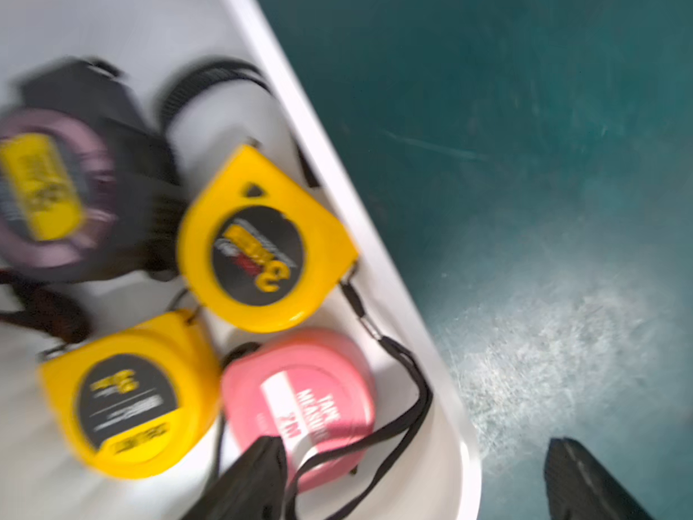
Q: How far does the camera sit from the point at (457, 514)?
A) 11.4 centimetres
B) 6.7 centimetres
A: A
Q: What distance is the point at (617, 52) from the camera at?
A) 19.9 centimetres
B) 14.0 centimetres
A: B
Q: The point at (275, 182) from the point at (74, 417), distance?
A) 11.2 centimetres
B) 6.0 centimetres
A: A
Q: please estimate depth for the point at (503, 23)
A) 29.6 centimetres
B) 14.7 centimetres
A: B
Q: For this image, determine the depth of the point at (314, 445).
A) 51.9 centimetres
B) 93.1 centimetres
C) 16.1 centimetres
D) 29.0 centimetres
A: C
